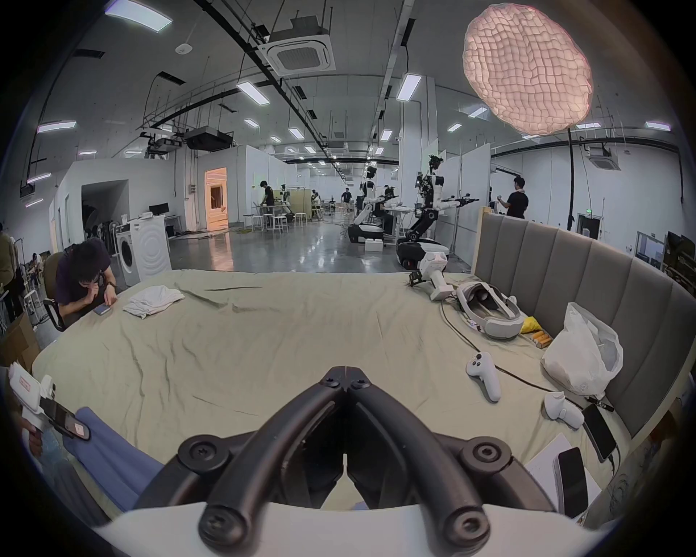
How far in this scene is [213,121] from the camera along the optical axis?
14.775 ft

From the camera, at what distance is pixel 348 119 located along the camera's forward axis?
5.980 meters

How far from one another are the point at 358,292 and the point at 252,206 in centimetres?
681.9

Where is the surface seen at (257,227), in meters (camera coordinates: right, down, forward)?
(-2.786, -1.565, 5.778)

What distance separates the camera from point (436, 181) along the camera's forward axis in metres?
2.140

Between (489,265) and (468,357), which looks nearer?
(468,357)

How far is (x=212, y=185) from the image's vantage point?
5823 millimetres

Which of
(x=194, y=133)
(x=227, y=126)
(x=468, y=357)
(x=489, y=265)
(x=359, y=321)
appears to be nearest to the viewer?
(x=468, y=357)

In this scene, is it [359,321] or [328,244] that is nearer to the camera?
[359,321]

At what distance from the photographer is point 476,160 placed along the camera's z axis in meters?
2.201

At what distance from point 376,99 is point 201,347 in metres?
7.489

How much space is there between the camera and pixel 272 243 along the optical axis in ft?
13.098

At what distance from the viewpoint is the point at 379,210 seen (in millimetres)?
4279

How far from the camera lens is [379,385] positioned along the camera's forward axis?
38.4 centimetres

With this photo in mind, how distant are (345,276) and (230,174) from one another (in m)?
7.120

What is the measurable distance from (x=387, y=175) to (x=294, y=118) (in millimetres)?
3823

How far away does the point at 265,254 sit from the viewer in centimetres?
320.2

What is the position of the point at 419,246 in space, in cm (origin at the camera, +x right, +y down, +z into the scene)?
(89.2, -40.6, 246.9)

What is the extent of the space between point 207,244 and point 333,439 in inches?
209.97

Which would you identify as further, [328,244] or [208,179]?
[208,179]

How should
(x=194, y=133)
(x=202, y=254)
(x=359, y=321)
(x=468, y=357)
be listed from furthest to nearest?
1. (x=194, y=133)
2. (x=202, y=254)
3. (x=359, y=321)
4. (x=468, y=357)

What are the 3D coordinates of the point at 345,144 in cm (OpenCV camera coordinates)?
(-9.5, -485.8, 641.4)

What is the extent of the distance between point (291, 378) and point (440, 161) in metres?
2.863
